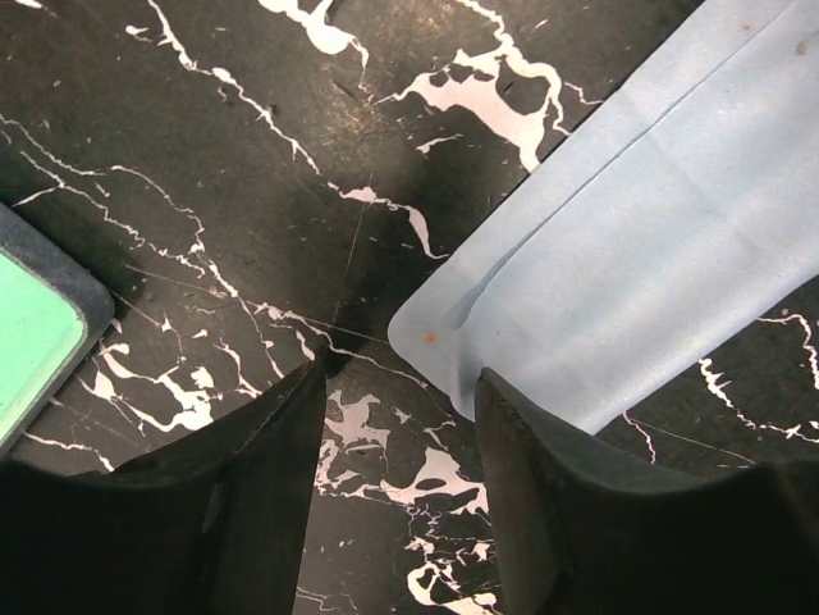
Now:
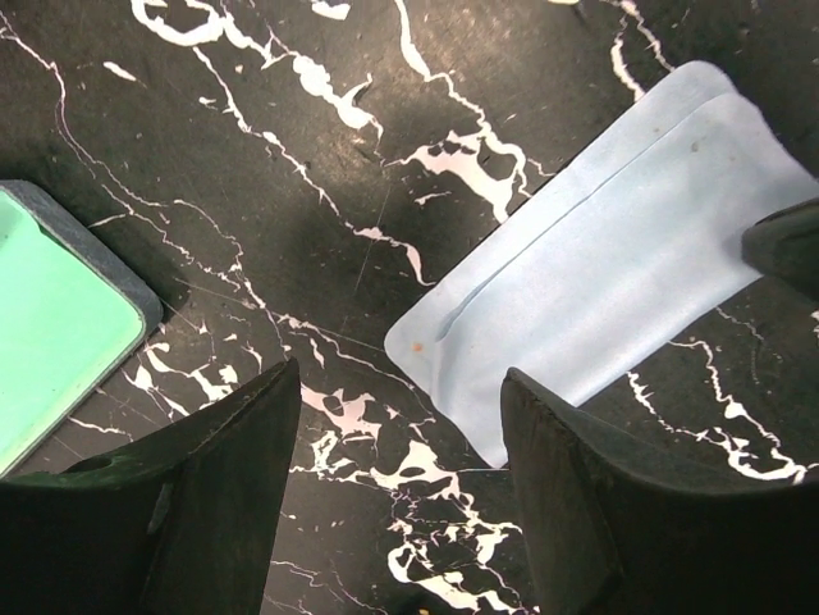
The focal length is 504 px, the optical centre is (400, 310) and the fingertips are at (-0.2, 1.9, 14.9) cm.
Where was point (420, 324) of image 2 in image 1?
[431, 308]
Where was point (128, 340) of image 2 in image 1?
[72, 342]
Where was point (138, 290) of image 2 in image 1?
[77, 282]
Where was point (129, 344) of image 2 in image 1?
[74, 347]
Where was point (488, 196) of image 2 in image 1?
[512, 137]
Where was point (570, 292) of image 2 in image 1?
[623, 259]
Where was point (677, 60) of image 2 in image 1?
out of view
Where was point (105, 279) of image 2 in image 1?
[30, 271]
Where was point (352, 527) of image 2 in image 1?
[363, 546]
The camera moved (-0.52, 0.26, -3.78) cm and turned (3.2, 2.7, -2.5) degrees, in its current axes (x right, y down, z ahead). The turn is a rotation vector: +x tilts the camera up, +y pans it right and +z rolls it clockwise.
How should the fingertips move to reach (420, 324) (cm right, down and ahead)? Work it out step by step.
Same point in image 1: (431, 308)
Lens distortion: small
Corrected for the turn = (431, 308) rotated by (-3.2, -2.7, 2.5) degrees = (407, 337)
Shift in x = 407 - 420 = -13 px
Pixels from centre = 407 - 400 = 7 px
Depth = (focal length * move right - pixels from centre * move ahead) / shift = (504 * (-0.52) - 7 * (-3.78)) / (-13) = (-262.08 - (-26.46)) / (-13) = -235.62 / (-13) = 18.1 cm
Right of the camera = (x - centre x) * depth / focal length = (420 - 400) * 18.1 / 504 = 0.7 cm
Down from the camera = (y - centre y) * depth / focal length = (324 - 310) * 18.1 / 504 = 0.5 cm
Offset = (right, down, depth) - fingertips = (0.7, 0.5, 18.1) - (-0.2, 1.9, 14.9) = (0.9, -1.4, 3.2) cm
Is that point where the fingertips would close? no
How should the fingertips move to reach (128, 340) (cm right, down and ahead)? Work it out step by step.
Same point in image 1: (72, 342)
Lens distortion: small
Corrected for the turn = (72, 342) rotated by (-3.2, -2.7, 2.5) degrees = (34, 356)
Shift in x = 34 - 128 = -94 px
Pixels from centre = 34 - 400 = -366 px
Depth = (focal length * move right - pixels from centre * move ahead) / shift = (504 * (-0.52) - (-366) * (-3.78)) / (-94) = (-262.08 - 1383.48) / (-94) = -1645.56 / (-94) = 17.5 cm
Right of the camera = (x - centre x) * depth / focal length = (128 - 400) * 17.5 / 504 = -9.4 cm
Down from the camera = (y - centre y) * depth / focal length = (340 - 310) * 17.5 / 504 = 1.0 cm
Offset = (right, down, depth) - fingertips = (-9.4, 1.0, 17.5) - (-0.2, 1.9, 14.9) = (-9.2, -0.9, 2.6) cm
Is that point where the fingertips would close? no
